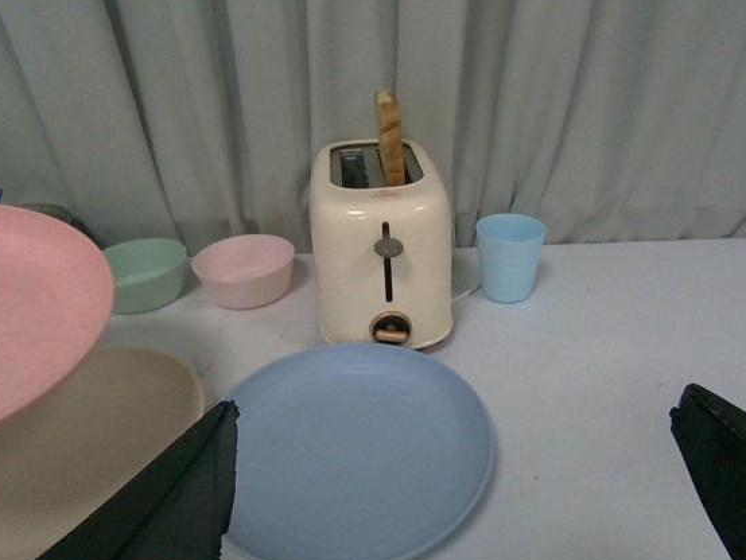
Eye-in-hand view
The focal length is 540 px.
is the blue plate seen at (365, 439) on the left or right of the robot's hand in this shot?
left
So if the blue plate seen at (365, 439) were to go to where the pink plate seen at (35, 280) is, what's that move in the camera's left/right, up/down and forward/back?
left by 23.0 cm, then up by 13.0 cm, then back by 6.4 cm
